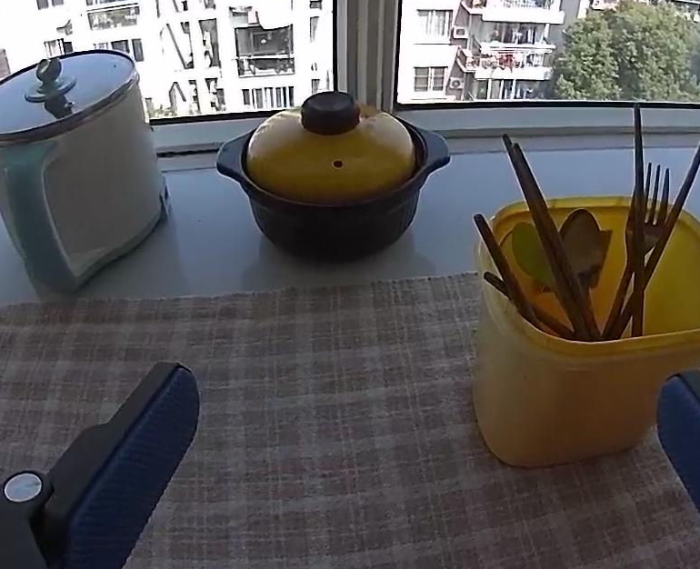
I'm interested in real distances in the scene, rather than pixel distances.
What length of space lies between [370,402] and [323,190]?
16.3 centimetres

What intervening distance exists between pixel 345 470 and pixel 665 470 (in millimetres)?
214

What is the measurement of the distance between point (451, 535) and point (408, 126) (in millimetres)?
357

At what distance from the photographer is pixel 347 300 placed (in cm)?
45.3

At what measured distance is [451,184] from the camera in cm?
57.1

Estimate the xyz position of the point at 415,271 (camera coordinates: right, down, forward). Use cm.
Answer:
(5.5, -1.1, 47.9)

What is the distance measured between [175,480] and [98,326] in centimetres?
15.9

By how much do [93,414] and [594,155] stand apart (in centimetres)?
59.3

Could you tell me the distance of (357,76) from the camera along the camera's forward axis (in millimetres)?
573

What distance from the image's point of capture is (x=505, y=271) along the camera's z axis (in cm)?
27.0

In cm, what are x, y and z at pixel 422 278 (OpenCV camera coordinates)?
(6.1, -0.5, 47.1)

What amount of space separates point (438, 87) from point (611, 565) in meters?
0.54

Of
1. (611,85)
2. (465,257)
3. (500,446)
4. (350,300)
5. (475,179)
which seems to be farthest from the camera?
(611,85)

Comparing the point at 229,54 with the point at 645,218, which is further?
the point at 229,54

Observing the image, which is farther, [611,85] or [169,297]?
[611,85]

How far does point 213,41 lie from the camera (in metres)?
0.57

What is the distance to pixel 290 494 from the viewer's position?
0.34 meters

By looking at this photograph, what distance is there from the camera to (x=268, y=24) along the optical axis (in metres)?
0.56

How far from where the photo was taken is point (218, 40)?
1.858 feet

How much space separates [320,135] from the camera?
1.457 feet

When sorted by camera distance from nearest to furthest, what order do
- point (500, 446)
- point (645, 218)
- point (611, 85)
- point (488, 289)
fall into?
point (488, 289) < point (645, 218) < point (500, 446) < point (611, 85)

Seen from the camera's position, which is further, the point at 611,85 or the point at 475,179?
the point at 611,85

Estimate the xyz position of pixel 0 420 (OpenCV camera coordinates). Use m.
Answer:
(-0.270, 0.112, 0.363)
